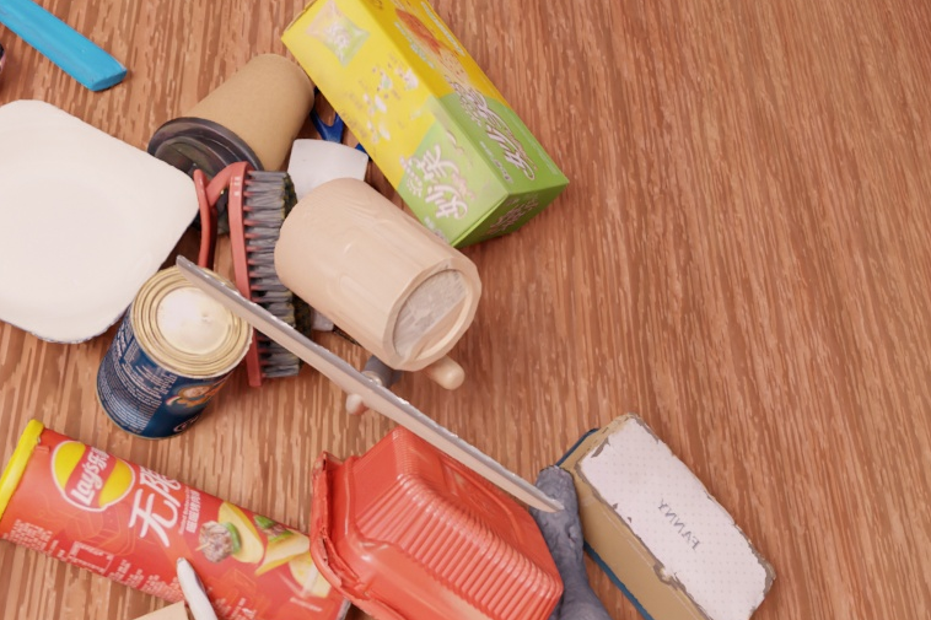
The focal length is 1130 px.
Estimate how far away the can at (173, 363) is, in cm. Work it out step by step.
Edge pixels: (211, 297), (115, 423)
Physical size across the line of sight: about 10.0 cm
Size in the image = sqrt((211 - 115)^2 + (423 - 297)^2) = 158 px
Distance from the camera = focal length * physical size / size in the image = 1130 * 10.0 / 158 = 71.5 cm
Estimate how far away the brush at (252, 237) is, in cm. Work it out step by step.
Edge pixels: (244, 161), (253, 386)
Physical size across the line of sight: about 15.0 cm
Size in the image = sqrt((253 - 244)^2 + (386 - 161)^2) = 225 px
Distance from the camera = focal length * physical size / size in the image = 1130 * 15.0 / 225 = 75.3 cm
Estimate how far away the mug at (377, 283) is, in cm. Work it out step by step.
Edge pixels: (279, 233), (463, 370)
Physical size across the line of sight: about 14.3 cm
Size in the image = sqrt((463 - 279)^2 + (370 - 233)^2) = 229 px
Distance from the camera = focal length * physical size / size in the image = 1130 * 14.3 / 229 = 70.6 cm
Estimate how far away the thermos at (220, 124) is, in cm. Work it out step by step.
Edge pixels: (185, 175), (311, 82)
Physical size across the line of sight: about 11.4 cm
Size in the image = sqrt((311 - 185)^2 + (175 - 82)^2) = 157 px
Distance from the camera = focal length * physical size / size in the image = 1130 * 11.4 / 157 = 82.1 cm
